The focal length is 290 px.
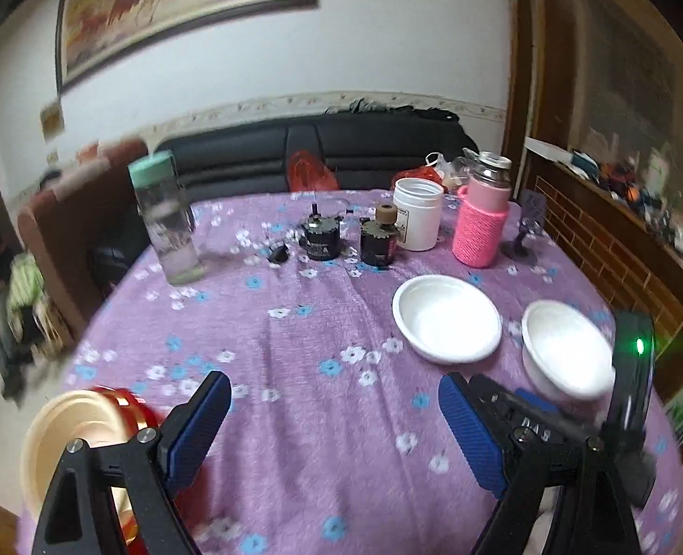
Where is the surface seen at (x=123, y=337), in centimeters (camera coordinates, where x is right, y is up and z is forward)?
(-31.7, -8.2, 32.2)

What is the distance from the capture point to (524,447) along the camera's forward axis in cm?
6.2

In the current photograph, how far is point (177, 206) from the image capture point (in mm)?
369

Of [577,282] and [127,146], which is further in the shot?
[127,146]

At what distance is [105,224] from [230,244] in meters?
1.179

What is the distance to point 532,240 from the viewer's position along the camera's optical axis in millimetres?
518

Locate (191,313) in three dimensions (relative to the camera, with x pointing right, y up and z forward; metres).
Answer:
(-0.216, -0.049, 0.370)

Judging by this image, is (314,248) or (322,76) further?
(322,76)

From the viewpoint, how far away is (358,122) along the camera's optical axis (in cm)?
134.6

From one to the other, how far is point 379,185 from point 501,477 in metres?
1.435

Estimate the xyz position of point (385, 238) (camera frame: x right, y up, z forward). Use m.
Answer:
(0.065, 0.058, 0.422)

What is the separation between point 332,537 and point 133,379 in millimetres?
292

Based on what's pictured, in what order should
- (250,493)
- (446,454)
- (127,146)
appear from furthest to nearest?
(127,146)
(446,454)
(250,493)

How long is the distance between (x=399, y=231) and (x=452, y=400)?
0.354 m

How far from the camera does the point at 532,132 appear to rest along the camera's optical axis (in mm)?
1091

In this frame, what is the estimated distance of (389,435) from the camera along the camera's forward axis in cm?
24.1

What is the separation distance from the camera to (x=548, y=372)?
218 mm

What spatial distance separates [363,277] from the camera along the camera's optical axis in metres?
0.426

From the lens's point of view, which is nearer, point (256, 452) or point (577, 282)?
point (256, 452)

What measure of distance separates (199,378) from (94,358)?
0.187 meters

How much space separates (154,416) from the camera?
0.197m

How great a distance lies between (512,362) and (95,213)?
1644 millimetres

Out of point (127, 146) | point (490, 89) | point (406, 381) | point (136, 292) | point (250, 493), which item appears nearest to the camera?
point (250, 493)
